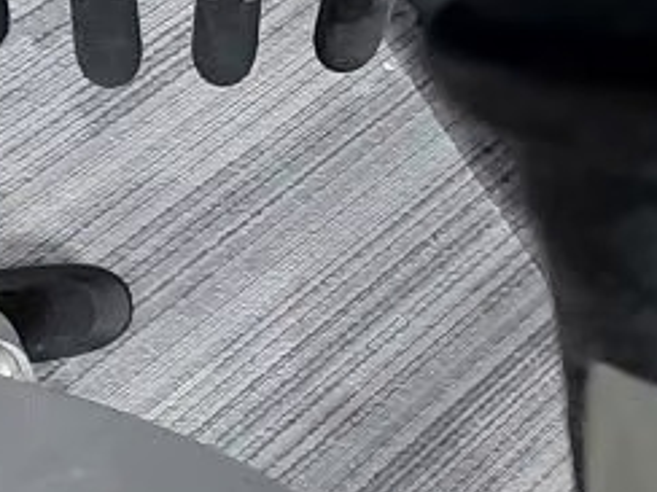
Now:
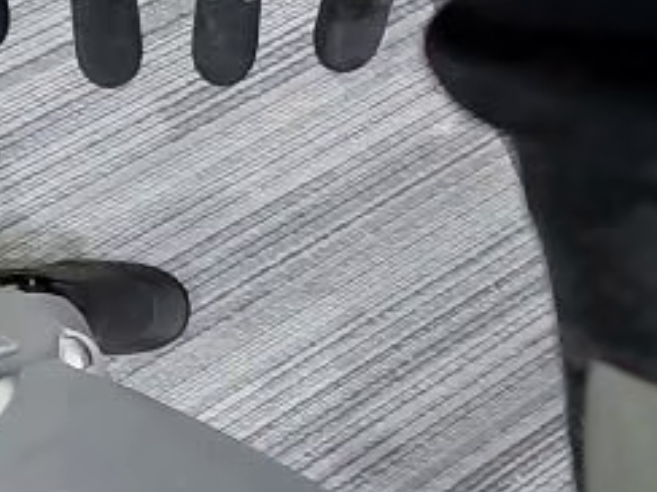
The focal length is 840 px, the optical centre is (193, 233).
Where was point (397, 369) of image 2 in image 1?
[347, 333]
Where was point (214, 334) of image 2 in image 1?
[160, 324]
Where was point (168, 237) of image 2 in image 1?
[102, 234]
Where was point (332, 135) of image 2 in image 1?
[252, 110]
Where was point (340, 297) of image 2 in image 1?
[282, 269]
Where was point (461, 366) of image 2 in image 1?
[409, 321]
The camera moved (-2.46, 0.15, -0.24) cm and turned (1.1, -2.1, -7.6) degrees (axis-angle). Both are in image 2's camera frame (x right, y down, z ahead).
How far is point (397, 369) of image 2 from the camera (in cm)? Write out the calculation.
Same point in image 1: (347, 333)
Lens distortion: small
With the camera's turn undone = (347, 333) rotated by (-1.1, 2.1, 7.6) degrees = (364, 372)
Disparity in x = 364 − 397 = -33 px
Pixels from centre = 364 − 193 = 171 px
Depth = (focal length × move right − pixels from centre × move ahead) / disparity = (840 × (-2.46) − 171 × (-0.24)) / (-33) = (-2066.4 − (-41.04)) / (-33) = -2025.36 / (-33) = 61.4 cm
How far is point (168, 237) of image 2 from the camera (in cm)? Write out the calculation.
Same point in image 1: (102, 234)
Lens distortion: small
With the camera's turn undone = (102, 234) rotated by (-1.1, 2.1, 7.6) degrees = (133, 240)
Disparity in x = 133 − 168 = -35 px
Pixels from centre = 133 − 193 = -60 px
Depth = (focal length × move right − pixels from centre × move ahead) / disparity = (840 × (-2.46) − (-60) × (-0.24)) / (-35) = (-2066.4 − 14.4) / (-35) = -2080.8 / (-35) = 59.5 cm
